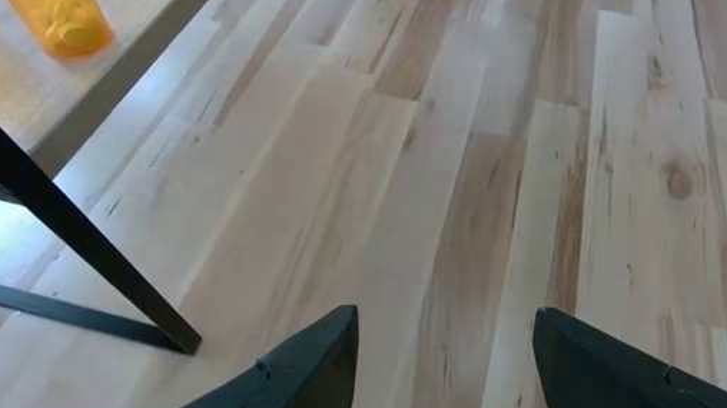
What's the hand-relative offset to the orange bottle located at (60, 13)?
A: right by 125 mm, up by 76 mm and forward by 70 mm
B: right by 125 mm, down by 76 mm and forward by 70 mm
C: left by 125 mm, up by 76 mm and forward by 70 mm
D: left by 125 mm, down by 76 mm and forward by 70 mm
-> C
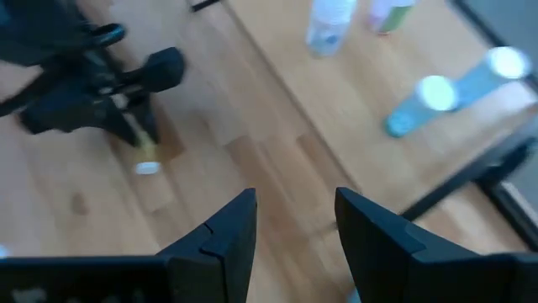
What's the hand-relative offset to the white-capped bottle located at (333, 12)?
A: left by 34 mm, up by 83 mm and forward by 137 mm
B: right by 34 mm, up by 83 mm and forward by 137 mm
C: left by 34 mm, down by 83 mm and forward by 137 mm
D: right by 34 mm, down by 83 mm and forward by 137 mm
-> B
